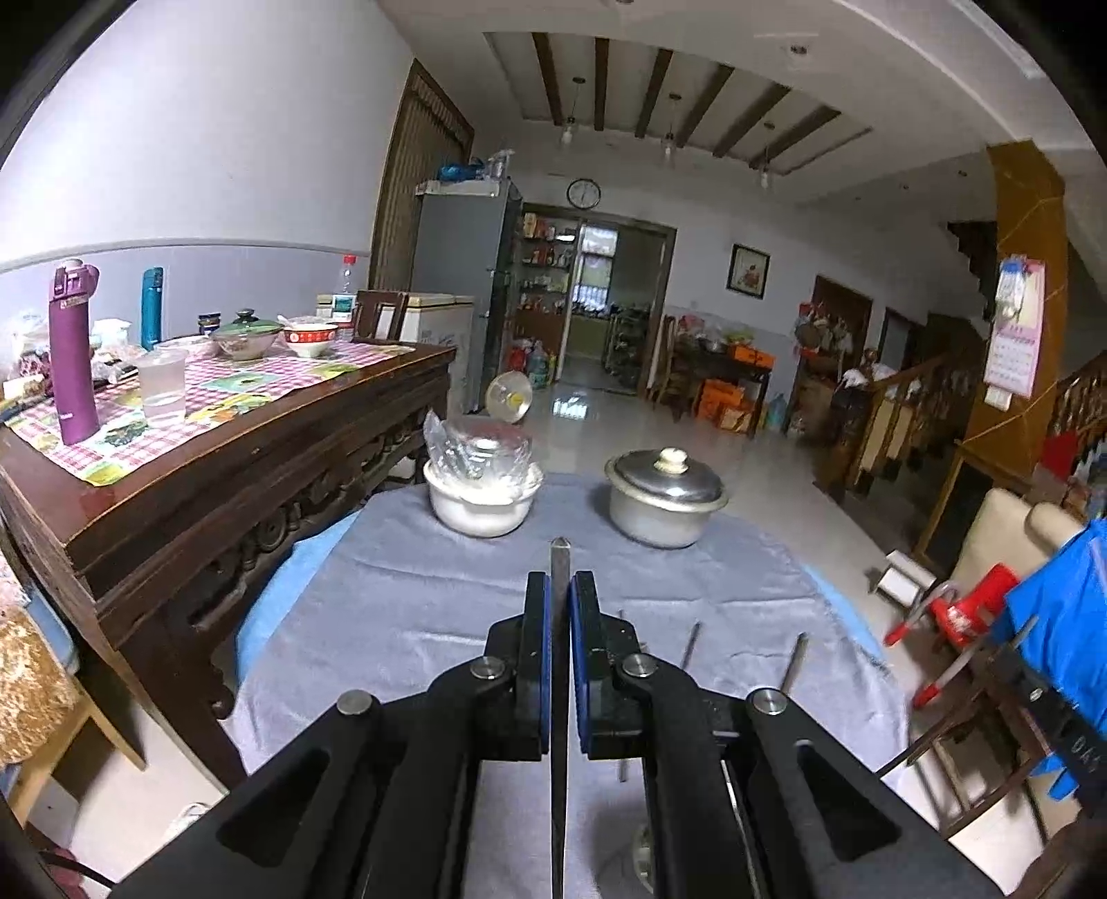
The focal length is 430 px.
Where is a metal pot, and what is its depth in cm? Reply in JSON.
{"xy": [666, 494], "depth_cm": 64.0}
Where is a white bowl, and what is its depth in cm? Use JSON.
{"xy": [467, 516], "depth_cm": 60.0}
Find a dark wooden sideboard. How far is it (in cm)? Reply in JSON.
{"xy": [209, 497], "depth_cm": 32.2}
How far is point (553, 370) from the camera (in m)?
4.62
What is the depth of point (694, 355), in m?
4.06
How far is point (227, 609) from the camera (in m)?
0.36
